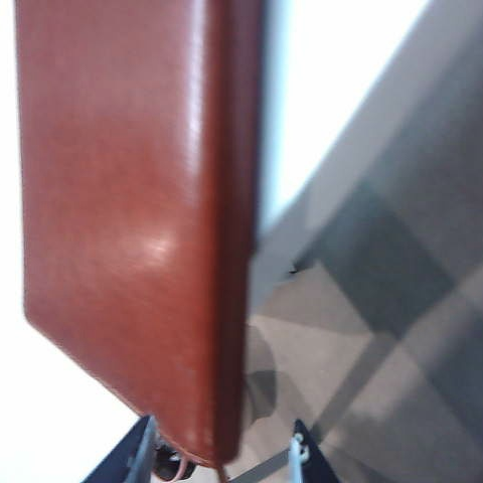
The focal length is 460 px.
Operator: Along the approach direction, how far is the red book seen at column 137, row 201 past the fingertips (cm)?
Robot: About 6.4cm along the axis.
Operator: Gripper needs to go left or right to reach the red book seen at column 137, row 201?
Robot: Hmm, left.
